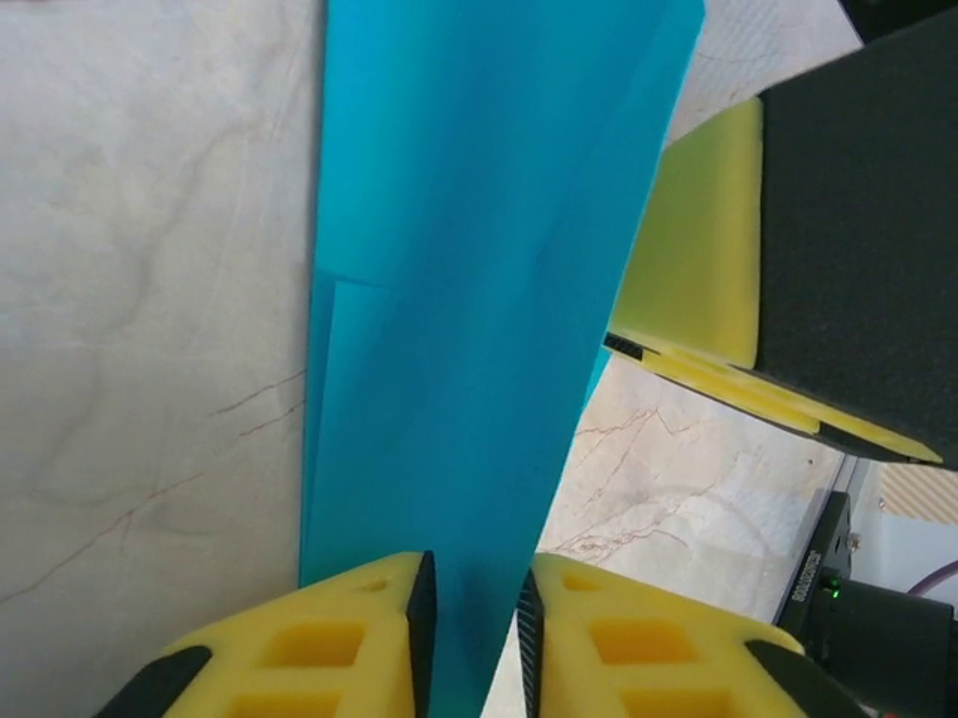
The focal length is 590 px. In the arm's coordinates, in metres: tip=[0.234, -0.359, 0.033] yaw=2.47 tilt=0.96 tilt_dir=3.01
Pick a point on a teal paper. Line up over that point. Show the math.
Teal paper: pixel (494, 127)
Going straight down, the gripper lands at: (409, 562)
Gap right in the image: about -0.001 m
Gap up in the image: about 0.070 m
Image right, in the arm's axes = (cos(yaw), sin(yaw)) = (cos(2.47), sin(2.47)) = (-0.783, 0.622)
Image up, in the arm's axes = (-sin(yaw), cos(yaw)) = (-0.622, -0.783)
Move = gap right * image right + gap up * image up = -0.001 * (-0.783, 0.622) + 0.070 * (-0.622, -0.783) = (-0.043, -0.055) m
New position = tip + move = (0.234, -0.359) + (-0.043, -0.055) = (0.191, -0.414) m
Length of the move = sqrt((-0.043)^2 + (-0.055)^2) = 0.070 m
Lined up before the move (within 0.02 m)? 0.070 >= 0.02, so no
